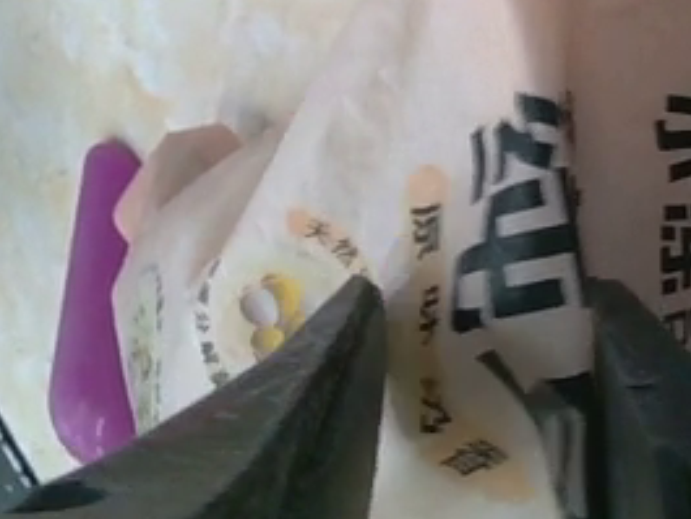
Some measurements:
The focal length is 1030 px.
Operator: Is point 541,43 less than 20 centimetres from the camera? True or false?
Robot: true
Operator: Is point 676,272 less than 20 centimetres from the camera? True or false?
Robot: true
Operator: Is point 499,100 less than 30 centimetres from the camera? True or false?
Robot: true
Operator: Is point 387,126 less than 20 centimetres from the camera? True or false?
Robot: true
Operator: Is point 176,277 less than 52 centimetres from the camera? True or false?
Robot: true
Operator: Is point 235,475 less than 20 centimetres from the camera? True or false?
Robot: true
